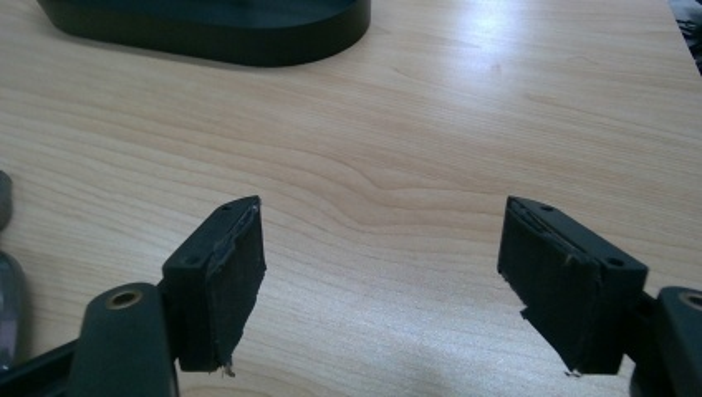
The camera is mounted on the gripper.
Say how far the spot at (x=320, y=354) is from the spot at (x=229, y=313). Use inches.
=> About 3.1 inches.
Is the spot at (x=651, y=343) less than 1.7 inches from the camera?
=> no
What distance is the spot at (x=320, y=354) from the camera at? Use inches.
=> About 5.6 inches from the camera.
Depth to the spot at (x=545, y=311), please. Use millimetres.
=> Depth: 81 millimetres.
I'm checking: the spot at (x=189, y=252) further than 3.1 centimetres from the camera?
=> yes
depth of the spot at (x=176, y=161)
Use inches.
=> I'd say 8.1 inches.
